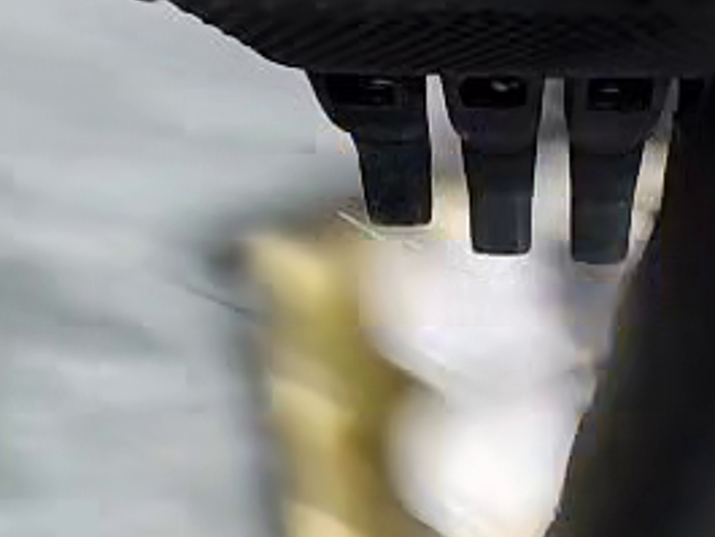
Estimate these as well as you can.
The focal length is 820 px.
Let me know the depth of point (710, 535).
6.2 centimetres.
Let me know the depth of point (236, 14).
7.7 centimetres.
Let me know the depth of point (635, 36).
7.2 centimetres.
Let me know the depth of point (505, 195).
17.3 centimetres.
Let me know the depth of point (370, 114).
14.4 centimetres.
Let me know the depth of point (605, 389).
7.1 centimetres.
